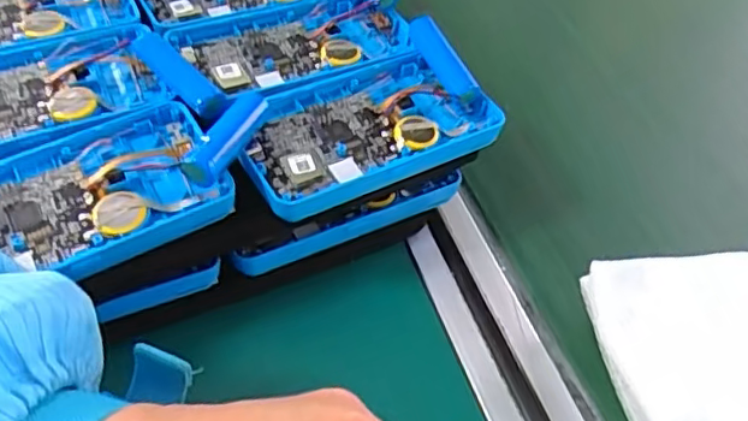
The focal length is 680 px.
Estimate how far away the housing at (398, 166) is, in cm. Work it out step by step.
Edges: (249, 175), (478, 84)
Actual span ≈ 11.3 cm
Apparent span = √((478 − 249)² + (175 − 84)²) = 246 px
Depth = focal length × actual span / apparent span = 680 × 11.3 / 246 = 31.2 cm
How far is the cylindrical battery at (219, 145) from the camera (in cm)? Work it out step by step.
Edges: (262, 96), (190, 181)
Actual span ≈ 4.6 cm
Apparent span = √((262 − 190)² + (181 − 96)²) = 111 px
Depth = focal length × actual span / apparent span = 680 × 4.6 / 111 = 28.2 cm
